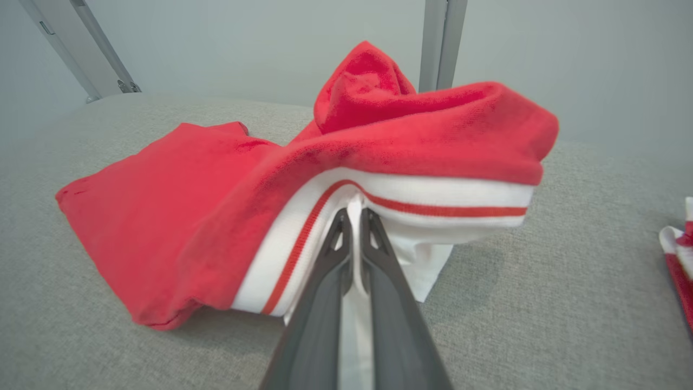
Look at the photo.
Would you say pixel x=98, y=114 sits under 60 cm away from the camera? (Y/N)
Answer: Y
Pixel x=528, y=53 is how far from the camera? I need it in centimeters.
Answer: 45.4 cm
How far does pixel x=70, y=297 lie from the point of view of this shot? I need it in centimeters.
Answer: 17.0 cm
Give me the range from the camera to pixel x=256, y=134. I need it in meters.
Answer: 0.293 m
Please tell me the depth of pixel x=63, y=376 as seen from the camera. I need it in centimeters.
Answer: 13.8 cm
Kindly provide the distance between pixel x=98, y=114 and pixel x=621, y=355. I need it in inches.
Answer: 24.2 in
